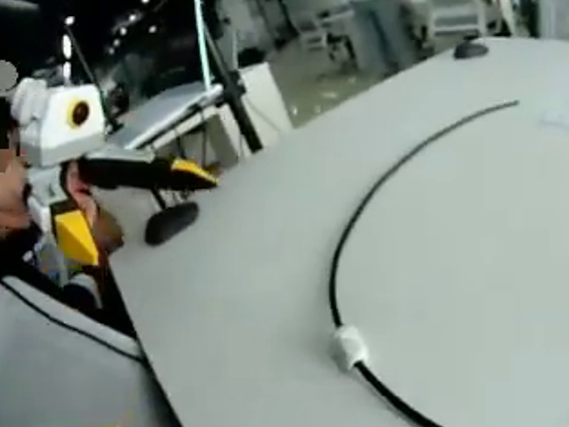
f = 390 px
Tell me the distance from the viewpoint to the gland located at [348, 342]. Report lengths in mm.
261 mm
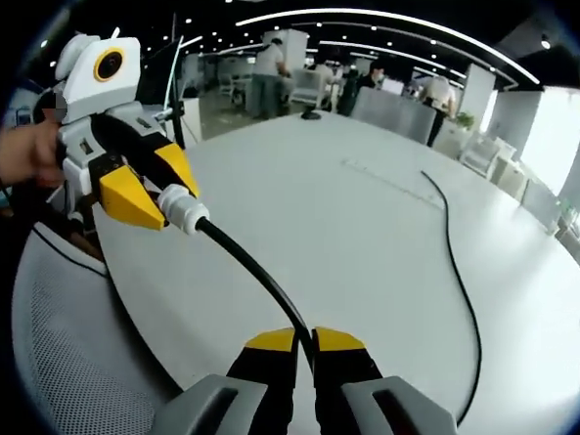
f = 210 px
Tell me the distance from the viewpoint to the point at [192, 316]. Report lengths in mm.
214 mm
